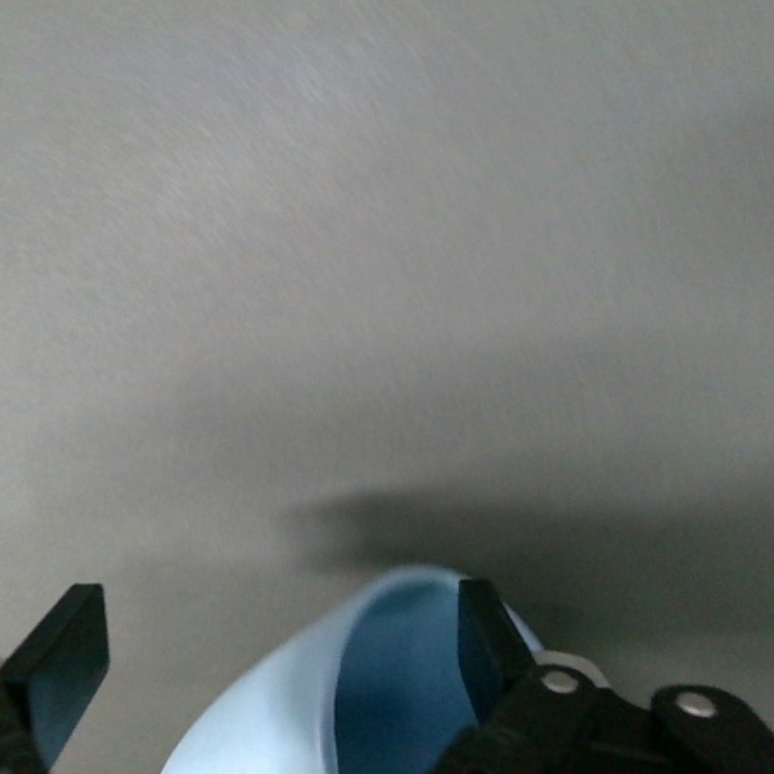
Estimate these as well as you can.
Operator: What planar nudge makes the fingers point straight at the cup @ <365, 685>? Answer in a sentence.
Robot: The horizontal and vertical correction to target the cup @ <365, 685> is 2.1 centimetres right and 2.2 centimetres down.
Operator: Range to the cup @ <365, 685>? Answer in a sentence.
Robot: The distance from the camera to the cup @ <365, 685> is 17.8 centimetres.
